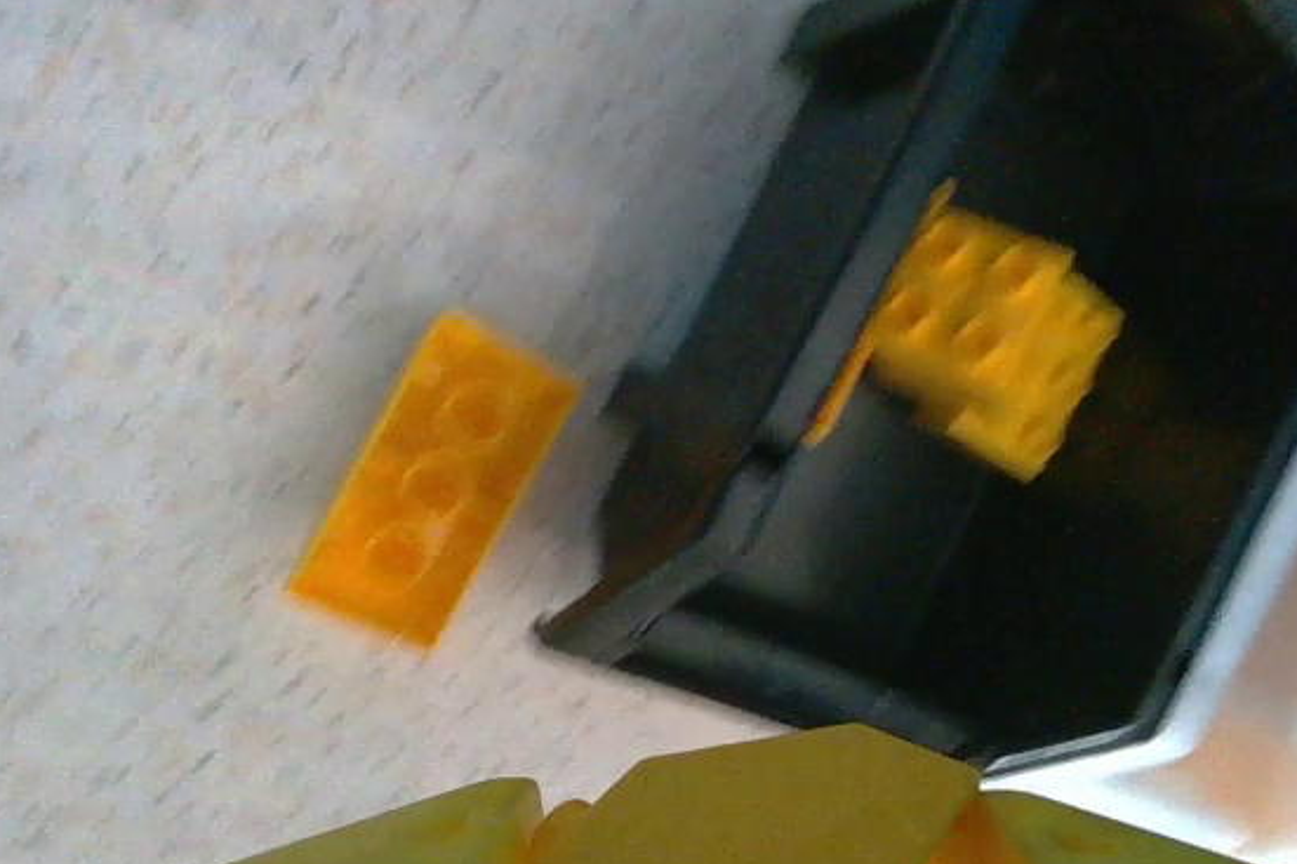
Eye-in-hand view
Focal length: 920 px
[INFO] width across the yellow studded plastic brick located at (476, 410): 30 millimeters
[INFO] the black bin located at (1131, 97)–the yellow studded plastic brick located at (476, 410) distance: 166 millimeters
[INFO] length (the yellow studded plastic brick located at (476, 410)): 62 millimeters
